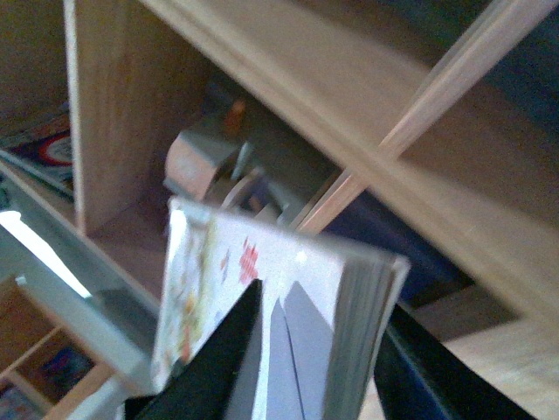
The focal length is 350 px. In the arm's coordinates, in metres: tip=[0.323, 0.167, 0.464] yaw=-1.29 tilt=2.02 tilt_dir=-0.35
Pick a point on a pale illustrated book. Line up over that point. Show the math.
Pale illustrated book: at (219, 280)
Spot straight below the gripper: (307, 292)
Gap right in the picture ≈ -0.019 m
Gap up in the picture ≈ 0.066 m
Picture right, in the arm's axes = (cos(yaw), sin(yaw)) = (cos(-1.29), sin(-1.29)) = (0.277, -0.961)
Picture up, in the arm's axes = (-sin(yaw), cos(yaw)) = (0.961, 0.277)
Move = gap right * picture right + gap up * picture up = -0.019 * (0.277, -0.961) + 0.066 * (0.961, 0.277) = (0.058, 0.037) m
New position = tip + move = (0.323, 0.167) + (0.058, 0.037) = (0.381, 0.204) m
Distance to move = sqrt(0.058^2 + 0.037^2) = 0.069 m
Already lined up (within 0.02 m)? 0.069 >= 0.02, so no
